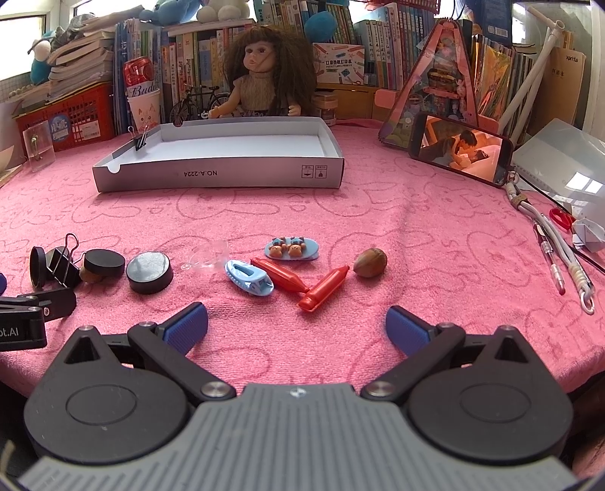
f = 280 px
the phone at (454, 145) distance from the blue hair clip at (250, 278) (centimetres): 38
far object the blue hair clip at (250, 278) vs the phone: phone
